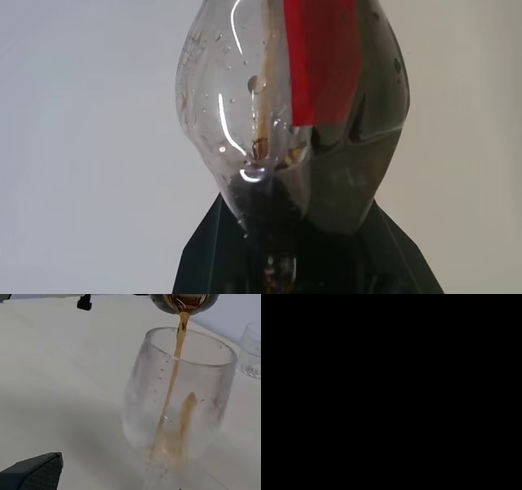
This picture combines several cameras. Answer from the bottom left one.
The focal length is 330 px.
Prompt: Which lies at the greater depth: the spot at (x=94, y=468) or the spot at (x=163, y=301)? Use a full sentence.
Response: In this photo, of the spot at (x=94, y=468) and the spot at (x=163, y=301), the more distant one is the spot at (x=94, y=468).

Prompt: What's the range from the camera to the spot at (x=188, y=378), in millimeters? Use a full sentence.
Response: The spot at (x=188, y=378) has a depth from the camera of 181 mm.

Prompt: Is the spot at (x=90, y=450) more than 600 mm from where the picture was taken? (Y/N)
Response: N

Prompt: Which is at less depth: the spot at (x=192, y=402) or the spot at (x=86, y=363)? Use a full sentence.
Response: Of the spot at (x=192, y=402) and the spot at (x=86, y=363), the one in front from the camera's view is the spot at (x=192, y=402).

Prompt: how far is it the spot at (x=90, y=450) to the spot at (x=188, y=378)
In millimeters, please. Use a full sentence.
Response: The estimated distance from the spot at (x=188, y=378) to the spot at (x=90, y=450) is 199 mm.

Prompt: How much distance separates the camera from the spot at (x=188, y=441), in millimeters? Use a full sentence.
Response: The distance between the lens and the spot at (x=188, y=441) is 204 mm.

